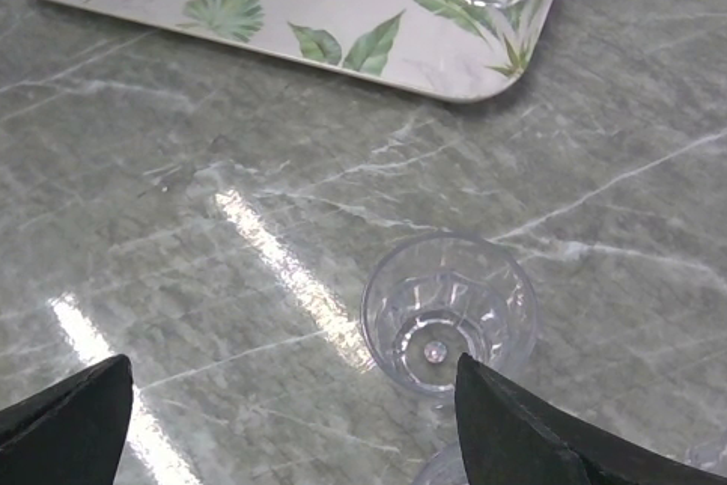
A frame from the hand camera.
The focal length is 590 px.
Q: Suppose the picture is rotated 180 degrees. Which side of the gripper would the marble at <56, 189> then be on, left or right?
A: Right
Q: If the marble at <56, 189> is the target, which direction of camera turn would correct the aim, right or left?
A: Left
